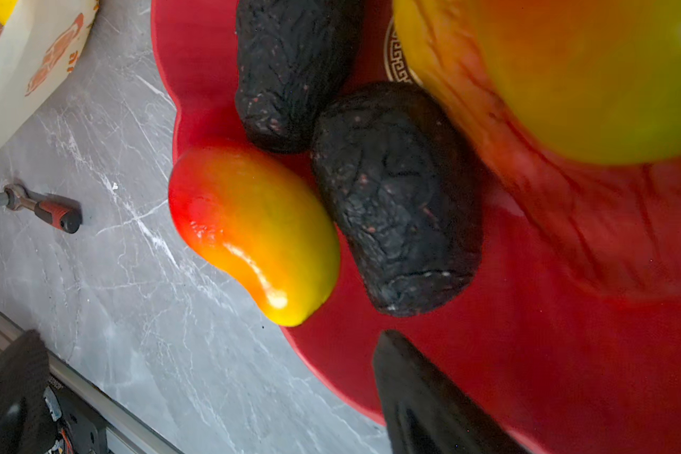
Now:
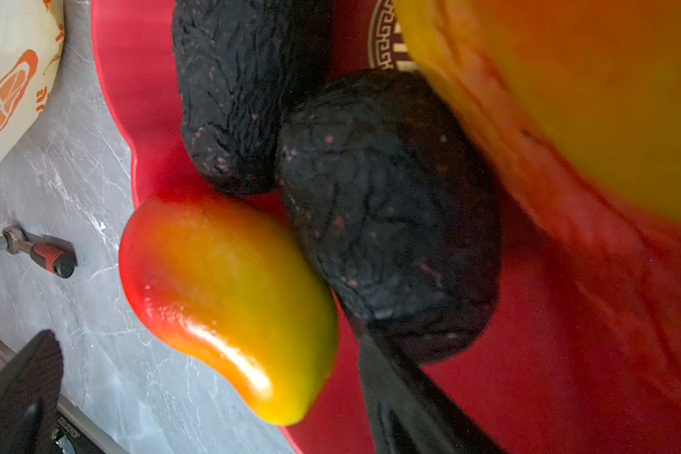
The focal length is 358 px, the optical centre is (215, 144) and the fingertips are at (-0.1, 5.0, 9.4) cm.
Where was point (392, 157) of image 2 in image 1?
[404, 128]
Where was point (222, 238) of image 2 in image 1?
[264, 178]
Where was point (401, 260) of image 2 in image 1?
[408, 205]
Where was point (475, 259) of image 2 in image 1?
[462, 212]
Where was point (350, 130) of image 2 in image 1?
[373, 112]
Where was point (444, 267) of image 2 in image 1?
[440, 212]
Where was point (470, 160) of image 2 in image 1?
[456, 139]
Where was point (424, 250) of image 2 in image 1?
[425, 197]
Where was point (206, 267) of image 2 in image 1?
[248, 198]
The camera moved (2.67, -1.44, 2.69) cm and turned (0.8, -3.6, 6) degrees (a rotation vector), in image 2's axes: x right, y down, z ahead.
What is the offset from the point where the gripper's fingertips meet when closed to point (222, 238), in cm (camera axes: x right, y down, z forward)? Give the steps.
Match in image 1: (264, 178)
Lens distortion: small
Corrected for the turn = (264, 178) rotated by (-0.8, 3.6, -6) degrees = (291, 177)
Shift in x = 291 - 222 = 69 px
Pixels from centre = 291 - 215 = 76 px
Depth = (focal length · move right - pixels from centre · move ahead) / shift = (358 · 2.67 - 76 · 2.69) / 69 = (955.86 - 204.44) / 69 = 751.42 / 69 = 10.9 cm
Right of the camera ≈ 0.2 cm
Down from the camera ≈ 2.7 cm
From the fingertips = (right, down, depth) - fingertips = (0.2, 2.7, 10.9) - (-0.1, 5.0, 9.4) = (0.3, -2.3, 1.5) cm
Between the fingers? no
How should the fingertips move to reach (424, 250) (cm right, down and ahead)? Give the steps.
Match in image 1: (425, 197)
Lens distortion: small
Corrected for the turn = (425, 197) rotated by (-0.8, 3.6, -6) degrees = (462, 180)
Shift in y = 180 - 250 = -70 px
Pixels from centre = 180 - 144 = 36 px
Depth = (focal length · move down - pixels from centre · move ahead) / shift = (358 · (-1.44) - 36 · 2.69) / (-70) = (-515.52 - 96.84) / (-70) = -612.36 / (-70) = 8.7 cm
Right of the camera ≈ 5.1 cm
Down from the camera ≈ 2.4 cm
From the fingertips = (right, down, depth) - fingertips = (5.1, 2.4, 8.7) - (-0.1, 5.0, 9.4) = (5.2, -2.6, -0.7) cm
Between the fingers? no
